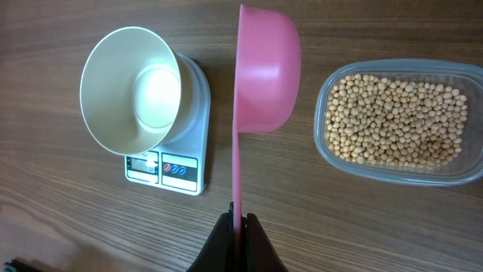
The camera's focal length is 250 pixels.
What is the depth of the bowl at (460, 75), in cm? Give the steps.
True span ~ 12.3 cm
Edges: (398, 59), (398, 183)
Span in pixels = 183 - 59 = 124 px
Depth = focal length * true span / span in pixels = 250 * 12.3 / 124 = 24.8 cm
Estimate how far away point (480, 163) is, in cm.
22.1
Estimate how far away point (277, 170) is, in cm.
35.4
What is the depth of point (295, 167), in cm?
34.5
